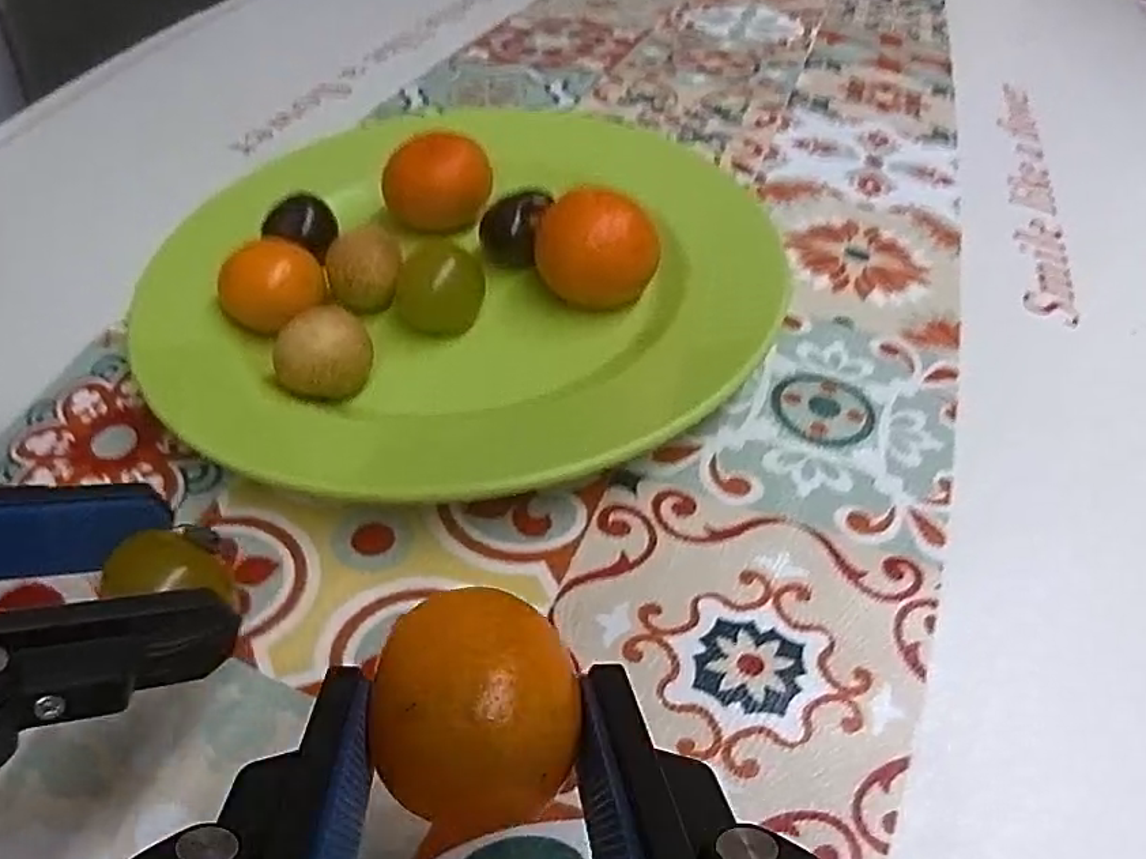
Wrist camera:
> How far off is the orange at column 594, row 240 from whoever took this picture (centimetres)?
Maybe 24.7 cm.
> What's the distance to the green plate from the camera position (centimetres)?
I'd say 23.9 cm.
> In the real world, how wide is the green fruit at column 443, row 283 (centimetres)?
Best guess: 2.6 cm.
> Quick one: is the orange at column 594, row 240 under 8 cm wide?
Yes.
